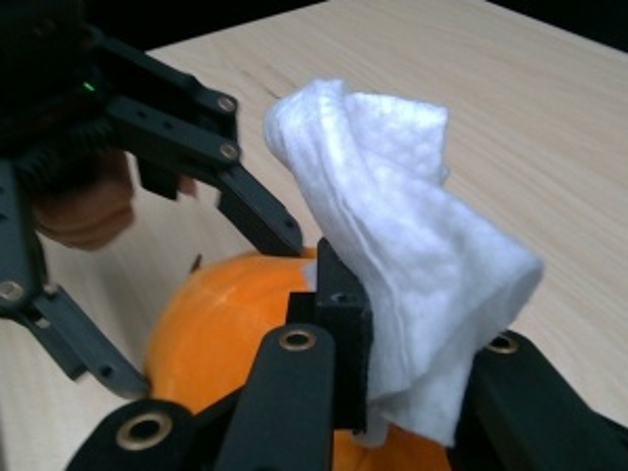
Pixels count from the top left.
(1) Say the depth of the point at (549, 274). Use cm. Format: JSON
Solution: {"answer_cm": 26.8}
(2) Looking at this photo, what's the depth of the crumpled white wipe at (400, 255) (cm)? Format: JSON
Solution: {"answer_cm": 7.0}
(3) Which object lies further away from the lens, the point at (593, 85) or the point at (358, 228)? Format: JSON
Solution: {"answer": "point at (593, 85)"}
